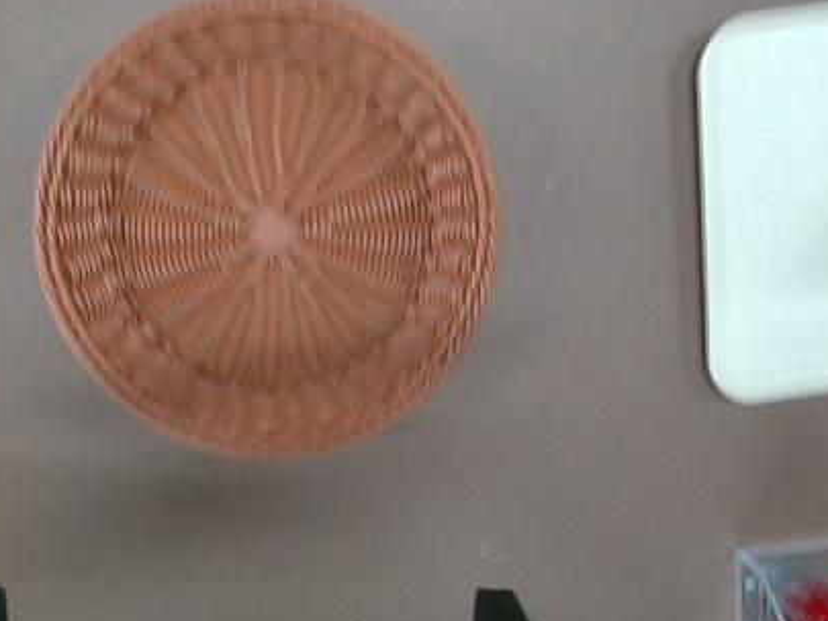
Tell me the distance between the camera and the basket at (266, 223). 21.3 in
Gripper frame: the basket at (266, 223)'s up/down offset from the tool axis? up: 2.9 in
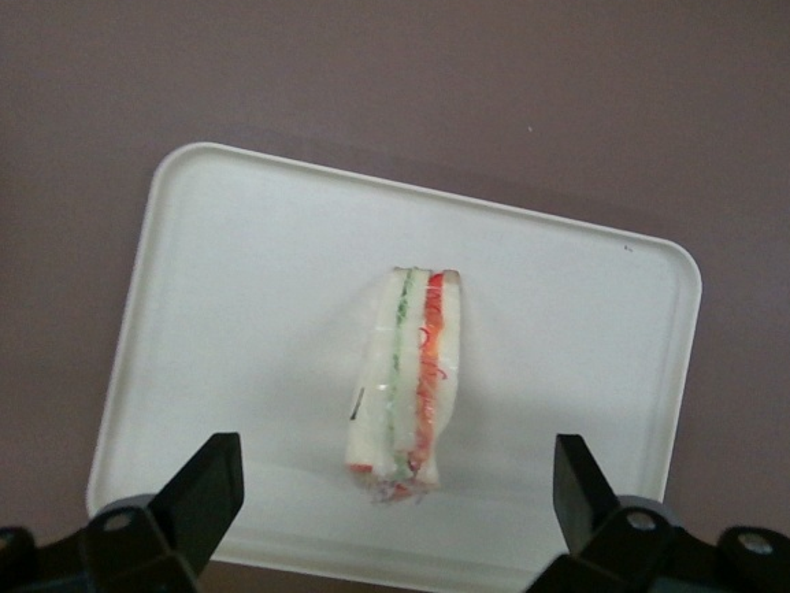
Tell me the distance between the camera and the sandwich at (404, 380). 12.6 in
